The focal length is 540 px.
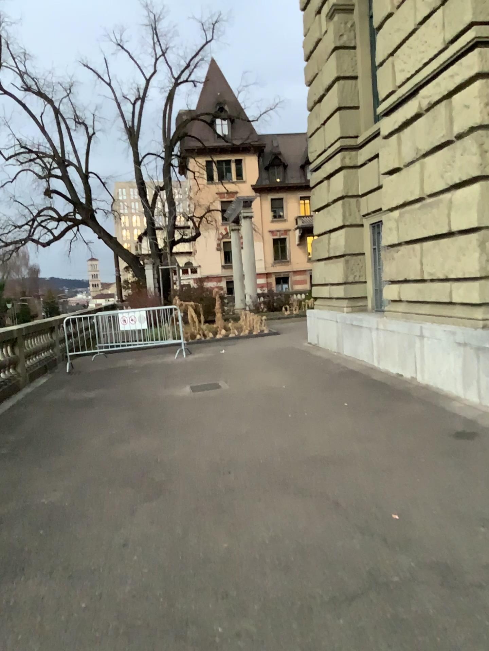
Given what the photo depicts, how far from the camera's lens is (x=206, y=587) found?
2.58 metres

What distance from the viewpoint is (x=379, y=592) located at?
7.89ft

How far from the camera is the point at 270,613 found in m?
2.34

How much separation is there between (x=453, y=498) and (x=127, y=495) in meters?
2.17

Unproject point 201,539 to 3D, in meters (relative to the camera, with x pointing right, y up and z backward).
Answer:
(-0.24, -1.26, -3.07)

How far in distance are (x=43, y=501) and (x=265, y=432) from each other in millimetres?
1993

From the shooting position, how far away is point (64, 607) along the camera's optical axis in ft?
8.38

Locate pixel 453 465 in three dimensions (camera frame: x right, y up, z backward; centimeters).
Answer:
(148, -104, -380)

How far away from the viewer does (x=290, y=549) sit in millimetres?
2852

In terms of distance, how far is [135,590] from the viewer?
264 cm

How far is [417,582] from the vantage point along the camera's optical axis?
2459mm

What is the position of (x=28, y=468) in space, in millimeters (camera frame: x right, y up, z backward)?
(-1835, -1276, -4594)

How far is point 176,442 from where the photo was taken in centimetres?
491

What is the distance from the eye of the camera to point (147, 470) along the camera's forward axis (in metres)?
4.27

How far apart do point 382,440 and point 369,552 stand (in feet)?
5.93
